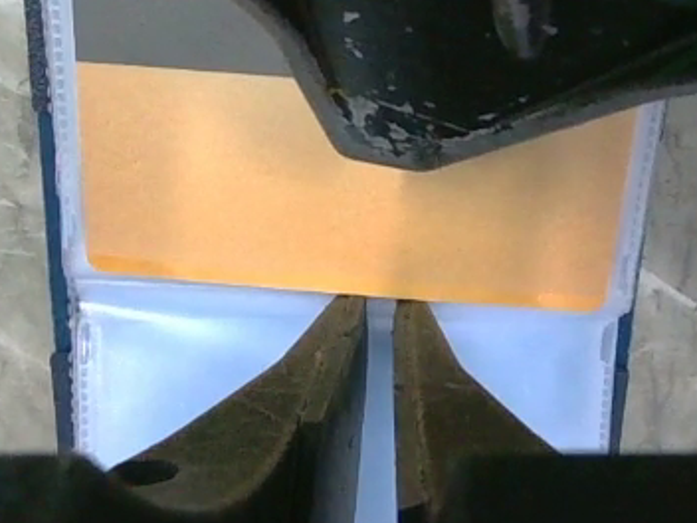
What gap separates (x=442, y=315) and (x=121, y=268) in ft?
0.18

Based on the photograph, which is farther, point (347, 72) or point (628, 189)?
point (628, 189)

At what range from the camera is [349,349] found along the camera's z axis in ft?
0.38

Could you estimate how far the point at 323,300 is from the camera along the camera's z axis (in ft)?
0.48

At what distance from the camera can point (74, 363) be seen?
6.42 inches

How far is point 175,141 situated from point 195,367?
43 mm

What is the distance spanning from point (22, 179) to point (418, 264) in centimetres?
7.1

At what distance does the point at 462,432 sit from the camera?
0.278 ft

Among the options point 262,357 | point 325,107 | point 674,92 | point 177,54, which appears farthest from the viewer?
point 262,357

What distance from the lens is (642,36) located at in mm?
66

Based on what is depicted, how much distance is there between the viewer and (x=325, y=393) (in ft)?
0.32

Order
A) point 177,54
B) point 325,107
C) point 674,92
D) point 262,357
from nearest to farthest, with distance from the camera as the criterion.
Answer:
point 674,92, point 325,107, point 177,54, point 262,357

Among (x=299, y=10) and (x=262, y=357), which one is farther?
(x=262, y=357)

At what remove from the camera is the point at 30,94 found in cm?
14.8

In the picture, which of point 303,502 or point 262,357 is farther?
point 262,357

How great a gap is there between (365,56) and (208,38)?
5.0 cm

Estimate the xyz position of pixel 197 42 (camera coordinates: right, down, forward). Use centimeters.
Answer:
(-2.2, -3.2, 12.6)

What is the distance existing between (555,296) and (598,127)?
0.03 m

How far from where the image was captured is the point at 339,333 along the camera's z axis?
0.12 m

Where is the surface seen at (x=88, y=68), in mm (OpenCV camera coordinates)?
(-39, -29, 130)

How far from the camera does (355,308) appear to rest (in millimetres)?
136

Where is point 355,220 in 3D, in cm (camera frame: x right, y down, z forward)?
(0.1, -0.6, 13.5)
